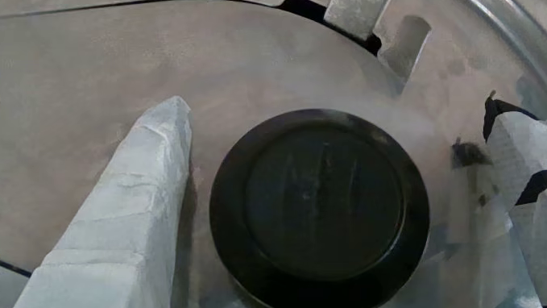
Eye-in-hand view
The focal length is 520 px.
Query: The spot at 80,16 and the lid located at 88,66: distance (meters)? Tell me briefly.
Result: Looks like 0.015 meters.
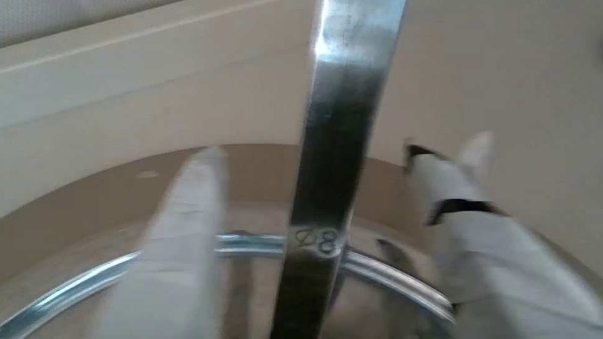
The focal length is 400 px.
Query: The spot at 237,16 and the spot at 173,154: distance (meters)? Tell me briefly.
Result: Looks like 0.071 meters.
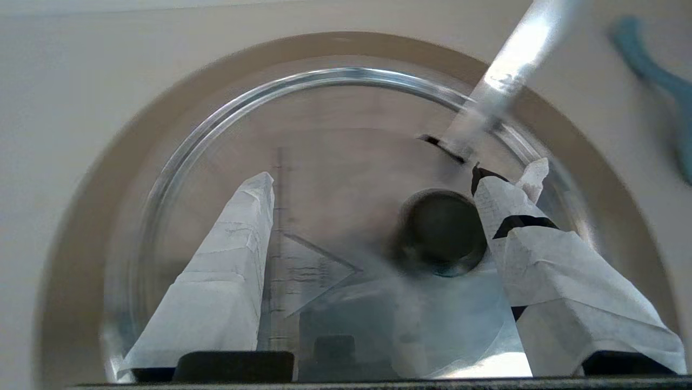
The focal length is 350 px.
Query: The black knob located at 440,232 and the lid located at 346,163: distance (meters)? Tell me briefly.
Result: Looks like 0.068 meters.
